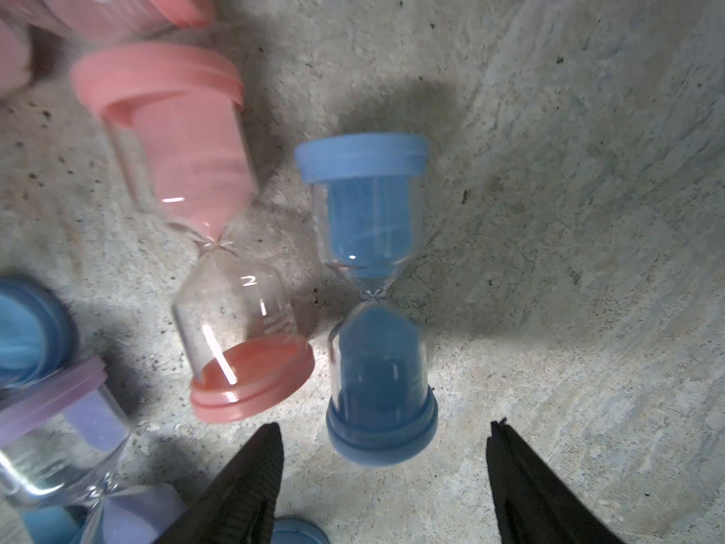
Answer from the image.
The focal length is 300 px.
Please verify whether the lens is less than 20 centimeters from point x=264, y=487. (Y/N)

Y

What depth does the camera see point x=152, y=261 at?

about 13.3 centimeters

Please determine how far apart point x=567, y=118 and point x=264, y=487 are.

about 16.4 centimeters

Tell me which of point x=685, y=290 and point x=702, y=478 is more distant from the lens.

point x=702, y=478

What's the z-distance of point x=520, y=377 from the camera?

about 14.6 centimeters

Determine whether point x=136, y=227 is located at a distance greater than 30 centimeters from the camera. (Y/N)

N

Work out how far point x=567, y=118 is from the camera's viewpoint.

about 12.1 centimeters

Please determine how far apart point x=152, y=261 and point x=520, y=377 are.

about 17.5 centimeters

